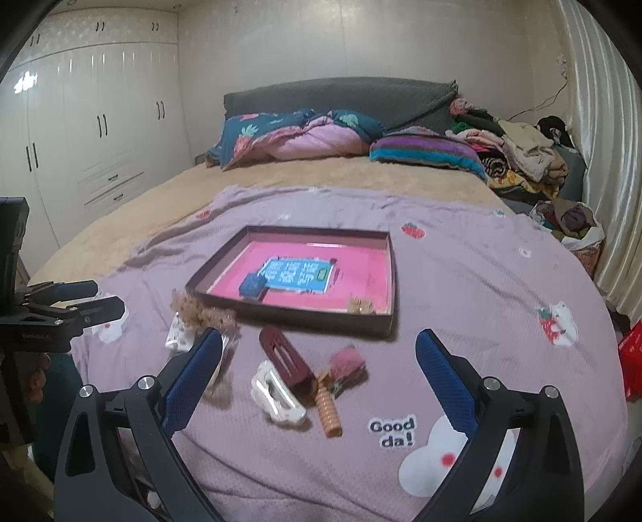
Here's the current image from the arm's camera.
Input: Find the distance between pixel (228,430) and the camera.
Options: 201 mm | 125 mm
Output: 201 mm
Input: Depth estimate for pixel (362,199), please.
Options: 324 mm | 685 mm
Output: 685 mm
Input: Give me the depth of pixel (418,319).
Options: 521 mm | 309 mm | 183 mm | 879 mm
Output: 309 mm
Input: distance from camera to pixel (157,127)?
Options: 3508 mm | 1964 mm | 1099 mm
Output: 1964 mm
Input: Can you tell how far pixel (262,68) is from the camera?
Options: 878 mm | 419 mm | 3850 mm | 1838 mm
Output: 1838 mm
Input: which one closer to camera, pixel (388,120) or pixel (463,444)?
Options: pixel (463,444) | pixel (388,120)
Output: pixel (463,444)
